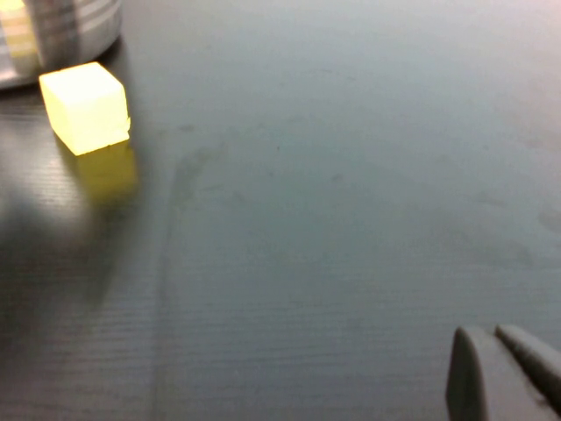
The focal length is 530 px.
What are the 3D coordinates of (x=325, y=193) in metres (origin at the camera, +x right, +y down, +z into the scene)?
(0.028, -0.017, 0.315)

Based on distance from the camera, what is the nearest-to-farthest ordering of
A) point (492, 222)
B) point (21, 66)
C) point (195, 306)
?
1. point (195, 306)
2. point (492, 222)
3. point (21, 66)

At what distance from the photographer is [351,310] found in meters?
0.256

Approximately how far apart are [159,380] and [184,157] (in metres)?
0.151

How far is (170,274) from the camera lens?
26.6cm

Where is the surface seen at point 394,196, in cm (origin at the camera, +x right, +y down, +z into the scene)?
(6.9, -1.5, 31.7)

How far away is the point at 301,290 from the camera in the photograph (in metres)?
0.263

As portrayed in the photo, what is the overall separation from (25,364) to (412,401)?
0.164 metres

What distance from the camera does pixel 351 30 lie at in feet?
1.568

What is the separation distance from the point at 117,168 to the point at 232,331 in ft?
0.447

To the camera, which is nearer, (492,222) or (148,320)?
(148,320)

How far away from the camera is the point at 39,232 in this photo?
28.2 cm

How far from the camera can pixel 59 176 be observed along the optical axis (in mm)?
314

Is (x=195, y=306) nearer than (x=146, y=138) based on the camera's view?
Yes

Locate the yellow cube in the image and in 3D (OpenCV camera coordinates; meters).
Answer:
[85,107], at (-0.113, -0.067, 0.313)

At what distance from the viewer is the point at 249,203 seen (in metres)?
0.305

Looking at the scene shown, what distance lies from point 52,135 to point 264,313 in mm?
193

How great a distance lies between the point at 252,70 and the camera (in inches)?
16.30
